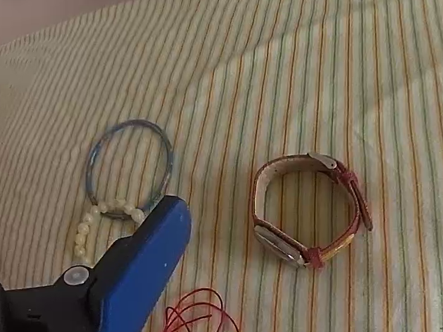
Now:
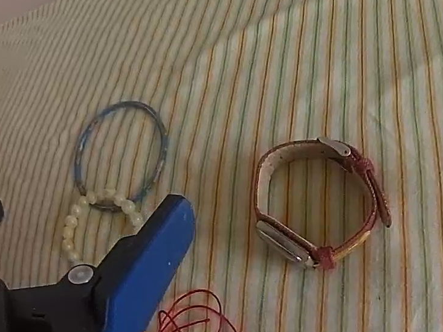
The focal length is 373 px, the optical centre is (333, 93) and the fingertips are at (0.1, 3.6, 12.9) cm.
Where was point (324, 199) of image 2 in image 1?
[314, 206]
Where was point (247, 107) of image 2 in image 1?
[245, 125]
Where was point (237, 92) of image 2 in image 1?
[236, 112]
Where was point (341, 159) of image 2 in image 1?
[328, 171]
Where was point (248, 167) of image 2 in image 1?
[246, 179]
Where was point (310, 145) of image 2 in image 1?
[301, 159]
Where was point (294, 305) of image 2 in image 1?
[288, 300]
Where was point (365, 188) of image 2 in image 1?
[350, 197]
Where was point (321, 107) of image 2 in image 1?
[311, 126]
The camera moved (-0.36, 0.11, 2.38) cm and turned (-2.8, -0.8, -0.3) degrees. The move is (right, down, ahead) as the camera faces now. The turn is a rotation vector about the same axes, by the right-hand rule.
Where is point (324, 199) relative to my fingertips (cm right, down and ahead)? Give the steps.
Same point in image 1: (314, 206)
Lens distortion: too large to triangulate
Depth by eye ≈ 17.2 cm
Right of the camera = (x − centre x) × depth ÷ focal length = (324 − 333) × 17.2 ÷ 373 = -0.4 cm
Down from the camera = (y − centre y) × depth ÷ focal length = (199 − 93) × 17.2 ÷ 373 = 4.9 cm
Offset = (right, down, depth) − fingertips = (-0.4, 4.9, 17.2) − (0.1, 3.6, 12.9) = (-0.5, 1.3, 4.3) cm
Between the fingers? no
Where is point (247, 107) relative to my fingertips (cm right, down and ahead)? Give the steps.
Same point in image 1: (245, 125)
Lens distortion: small
Corrected for the turn = (245, 125) rotated by (2.8, 0.8, 0.3) degrees = (251, 106)
Parallax in x = 251 − 247 = 4 px, too small to triangulate
Depth by eye ≈ 20.2 cm
Right of the camera = (x − centre x) × depth ÷ focal length = (247 − 333) × 20.2 ÷ 373 = -4.7 cm
Down from the camera = (y − centre y) × depth ÷ focal length = (107 − 93) × 20.2 ÷ 373 = 0.8 cm
Offset = (right, down, depth) − fingertips = (-4.7, 0.8, 20.2) − (0.1, 3.6, 12.9) = (-4.8, -2.8, 7.3) cm
Between the fingers? no
